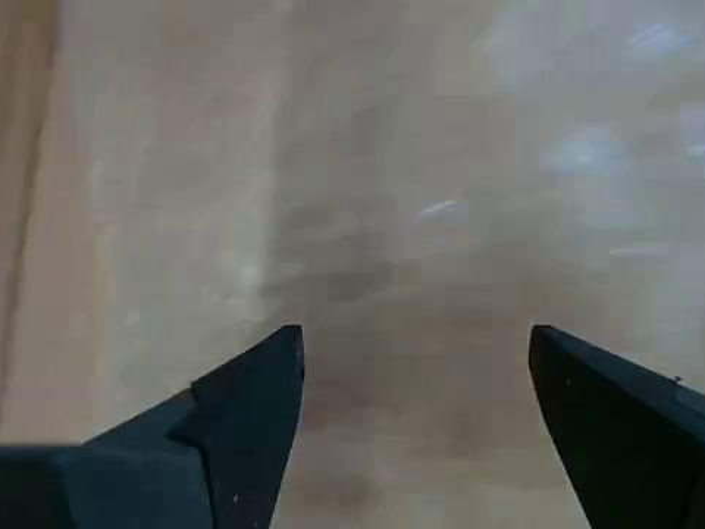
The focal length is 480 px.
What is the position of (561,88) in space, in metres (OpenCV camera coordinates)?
(0.058, -0.049, 0.128)

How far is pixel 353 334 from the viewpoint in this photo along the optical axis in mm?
129

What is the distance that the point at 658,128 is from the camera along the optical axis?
0.125 metres

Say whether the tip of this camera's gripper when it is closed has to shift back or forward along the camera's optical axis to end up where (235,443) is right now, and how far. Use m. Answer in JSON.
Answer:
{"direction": "back", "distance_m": 0.040}

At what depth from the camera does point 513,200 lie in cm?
12.8

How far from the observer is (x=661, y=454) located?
0.204ft

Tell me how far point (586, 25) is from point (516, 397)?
10.5 centimetres

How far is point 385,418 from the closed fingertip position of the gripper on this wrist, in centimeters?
2.9

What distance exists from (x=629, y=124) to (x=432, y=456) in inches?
4.13

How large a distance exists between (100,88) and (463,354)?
0.128 m

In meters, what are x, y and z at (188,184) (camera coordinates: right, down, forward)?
(-0.046, -0.022, 0.136)

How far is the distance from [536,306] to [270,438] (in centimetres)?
7.8

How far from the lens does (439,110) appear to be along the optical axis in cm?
13.1

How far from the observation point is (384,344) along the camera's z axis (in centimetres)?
12.8

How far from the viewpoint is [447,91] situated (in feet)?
0.431

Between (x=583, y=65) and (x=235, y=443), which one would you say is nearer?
(x=235, y=443)

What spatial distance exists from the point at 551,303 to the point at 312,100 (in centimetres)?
8.6

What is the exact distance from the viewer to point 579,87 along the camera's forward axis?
5.04 inches

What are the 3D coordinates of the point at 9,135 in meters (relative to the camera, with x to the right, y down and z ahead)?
(-0.099, -0.037, 0.142)

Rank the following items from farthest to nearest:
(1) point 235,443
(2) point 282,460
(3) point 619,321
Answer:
(3) point 619,321 > (2) point 282,460 > (1) point 235,443

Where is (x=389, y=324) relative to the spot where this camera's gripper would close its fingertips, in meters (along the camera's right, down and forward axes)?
(-0.006, -0.004, 0.020)

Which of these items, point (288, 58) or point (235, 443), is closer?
point (235, 443)

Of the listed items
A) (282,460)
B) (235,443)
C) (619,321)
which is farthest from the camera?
(619,321)

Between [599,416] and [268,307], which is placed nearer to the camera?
[599,416]

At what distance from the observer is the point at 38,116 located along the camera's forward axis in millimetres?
142

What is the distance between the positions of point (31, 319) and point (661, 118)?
184 mm

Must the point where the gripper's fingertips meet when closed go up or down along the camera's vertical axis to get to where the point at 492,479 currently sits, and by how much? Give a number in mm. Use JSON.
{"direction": "down", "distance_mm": 37}
